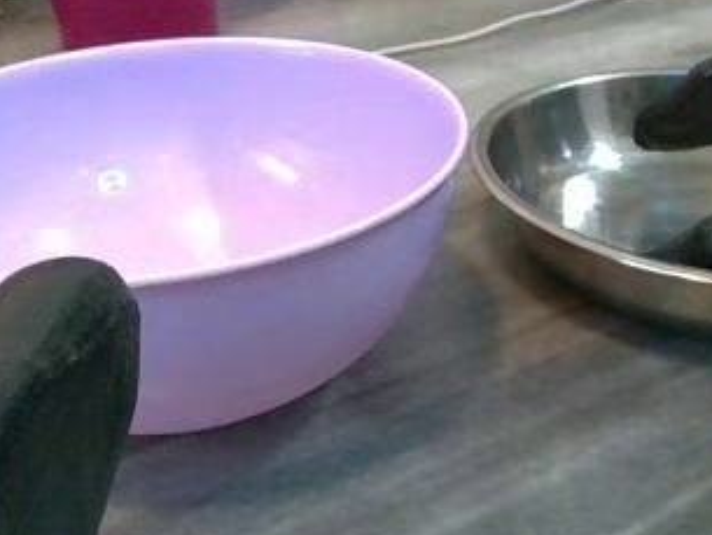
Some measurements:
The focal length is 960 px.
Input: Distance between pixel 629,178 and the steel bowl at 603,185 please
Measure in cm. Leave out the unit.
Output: 1.0
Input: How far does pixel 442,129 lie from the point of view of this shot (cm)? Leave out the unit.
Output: 23.5
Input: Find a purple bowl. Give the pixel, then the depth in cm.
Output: 148,209, 27.1 centimetres
